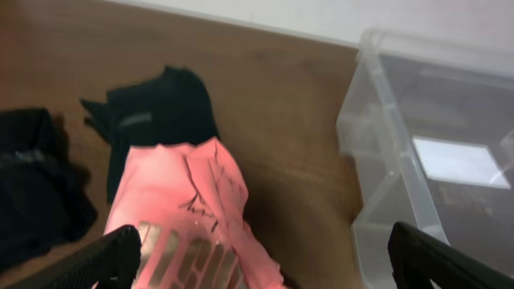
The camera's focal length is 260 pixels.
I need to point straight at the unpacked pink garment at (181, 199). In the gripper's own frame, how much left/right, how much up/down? left: 6.6 cm, down: 6.8 cm
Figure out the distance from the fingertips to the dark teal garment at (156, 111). 26.2 cm
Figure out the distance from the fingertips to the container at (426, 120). 40.3 cm
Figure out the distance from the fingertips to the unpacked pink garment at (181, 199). 14.4 cm
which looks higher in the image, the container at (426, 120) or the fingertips the container at (426, 120)
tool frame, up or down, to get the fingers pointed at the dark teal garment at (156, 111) down
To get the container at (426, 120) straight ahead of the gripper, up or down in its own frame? down
